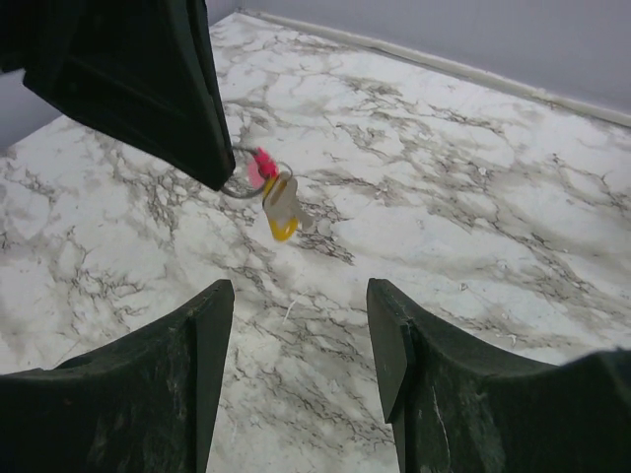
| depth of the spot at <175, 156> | 179 millimeters |
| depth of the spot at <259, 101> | 564 millimeters |
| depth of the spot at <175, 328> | 94 millimeters |
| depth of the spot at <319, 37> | 658 millimeters |
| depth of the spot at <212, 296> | 121 millimeters |
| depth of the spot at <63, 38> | 135 millimeters |
